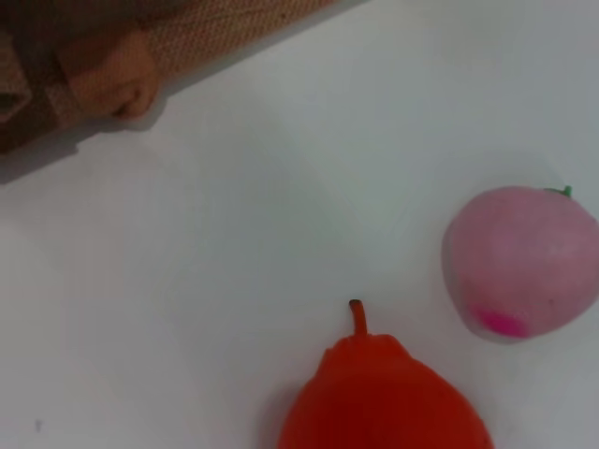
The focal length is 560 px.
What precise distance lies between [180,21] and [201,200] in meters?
0.08

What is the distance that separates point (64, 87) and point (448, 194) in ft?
0.59

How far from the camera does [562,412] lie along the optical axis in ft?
0.88

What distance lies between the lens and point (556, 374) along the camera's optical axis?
0.27 metres

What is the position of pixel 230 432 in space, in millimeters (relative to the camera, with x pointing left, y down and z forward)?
(32, 89, 245)

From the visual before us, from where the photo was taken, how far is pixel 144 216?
25.2 cm

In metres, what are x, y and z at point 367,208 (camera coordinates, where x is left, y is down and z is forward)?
(-0.029, -0.008, 0.269)

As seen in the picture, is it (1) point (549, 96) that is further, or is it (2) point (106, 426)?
(1) point (549, 96)

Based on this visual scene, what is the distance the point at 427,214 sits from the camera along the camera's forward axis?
27.3 centimetres

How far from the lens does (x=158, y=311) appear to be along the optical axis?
0.811 feet

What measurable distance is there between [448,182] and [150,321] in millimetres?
154

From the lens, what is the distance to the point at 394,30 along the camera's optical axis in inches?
11.21

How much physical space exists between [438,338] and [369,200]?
0.07 meters

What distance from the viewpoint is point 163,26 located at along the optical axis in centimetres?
25.6

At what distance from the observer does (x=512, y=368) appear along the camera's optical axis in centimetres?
26.9

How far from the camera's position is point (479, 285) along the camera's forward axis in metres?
0.24

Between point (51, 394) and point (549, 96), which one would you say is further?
point (549, 96)

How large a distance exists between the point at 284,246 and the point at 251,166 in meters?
0.04

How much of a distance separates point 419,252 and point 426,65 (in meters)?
0.09

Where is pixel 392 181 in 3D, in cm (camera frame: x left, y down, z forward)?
(-4.2, -2.1, 27.3)
